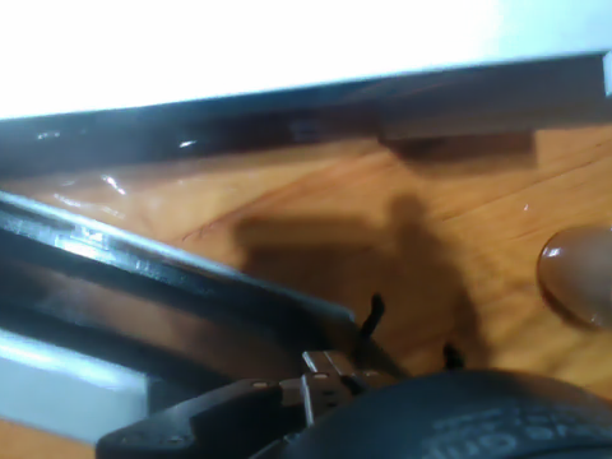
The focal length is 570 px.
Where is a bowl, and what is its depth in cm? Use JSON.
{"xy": [585, 276], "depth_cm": 42.3}
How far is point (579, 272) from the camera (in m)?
0.432
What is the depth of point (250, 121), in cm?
44.7
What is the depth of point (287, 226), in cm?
46.1
